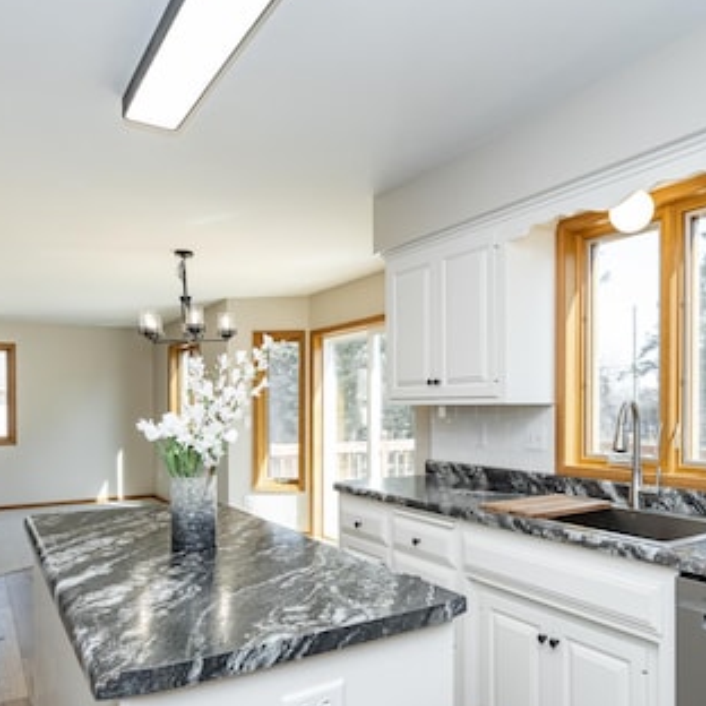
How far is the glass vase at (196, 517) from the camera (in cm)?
172.7
